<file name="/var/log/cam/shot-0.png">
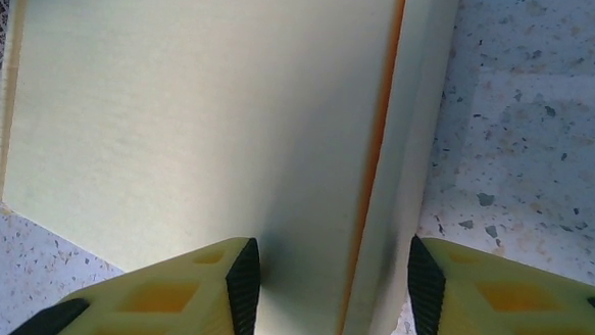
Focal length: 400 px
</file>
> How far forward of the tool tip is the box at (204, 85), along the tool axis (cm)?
2.9 cm ahead.
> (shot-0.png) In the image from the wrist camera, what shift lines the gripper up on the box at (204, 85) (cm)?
Adjust 3.4 cm to the left and 3.1 cm up.
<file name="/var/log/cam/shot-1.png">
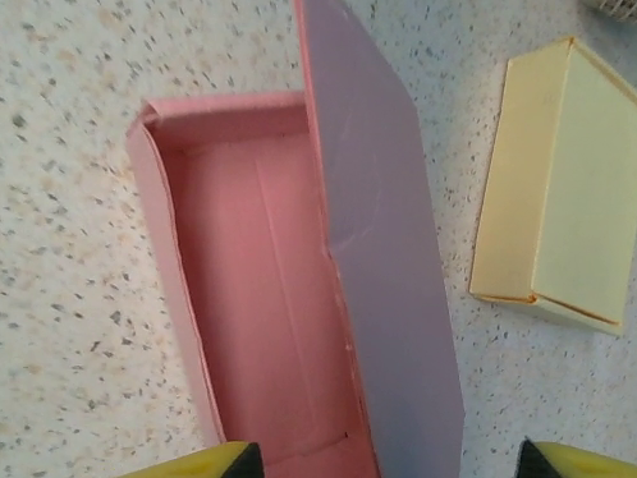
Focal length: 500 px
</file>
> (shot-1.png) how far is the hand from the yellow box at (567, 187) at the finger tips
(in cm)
About 22.6 cm.
